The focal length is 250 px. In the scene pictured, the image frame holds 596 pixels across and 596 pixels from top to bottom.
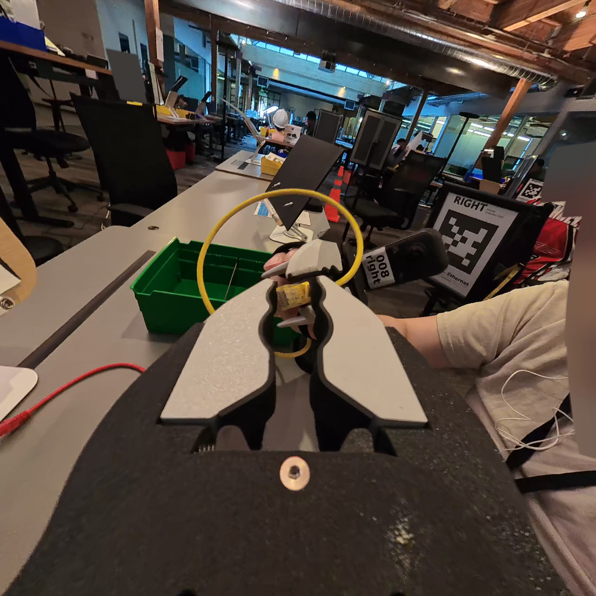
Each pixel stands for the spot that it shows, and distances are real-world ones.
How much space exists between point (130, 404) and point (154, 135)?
5.783 ft

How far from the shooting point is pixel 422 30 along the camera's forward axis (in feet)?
14.199

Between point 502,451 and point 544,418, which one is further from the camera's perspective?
point 502,451

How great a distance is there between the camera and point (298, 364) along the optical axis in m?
0.468

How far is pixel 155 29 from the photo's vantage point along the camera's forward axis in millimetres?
4486

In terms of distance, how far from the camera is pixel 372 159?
1.775 m

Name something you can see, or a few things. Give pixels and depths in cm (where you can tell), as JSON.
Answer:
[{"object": "red cord", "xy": [71, 383]}, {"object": "green bin", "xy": [167, 300], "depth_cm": 40.7}, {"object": "marker board", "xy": [467, 238], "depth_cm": 74.7}, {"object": "grey table", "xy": [80, 277], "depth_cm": 54.2}]

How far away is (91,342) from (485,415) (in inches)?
25.54

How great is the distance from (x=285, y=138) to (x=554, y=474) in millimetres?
4340

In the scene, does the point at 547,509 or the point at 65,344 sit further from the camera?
the point at 65,344

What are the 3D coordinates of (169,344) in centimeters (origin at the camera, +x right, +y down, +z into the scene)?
(-23.0, 8.3, 44.6)

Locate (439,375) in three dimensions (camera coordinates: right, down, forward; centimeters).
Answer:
(4.2, 2.3, 7.5)

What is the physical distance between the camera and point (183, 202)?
3.729ft

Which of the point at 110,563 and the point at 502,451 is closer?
the point at 110,563

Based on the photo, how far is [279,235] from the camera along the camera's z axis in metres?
1.052

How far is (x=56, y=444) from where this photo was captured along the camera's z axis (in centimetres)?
29.4

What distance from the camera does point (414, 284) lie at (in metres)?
2.503

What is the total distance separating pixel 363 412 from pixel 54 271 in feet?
2.379
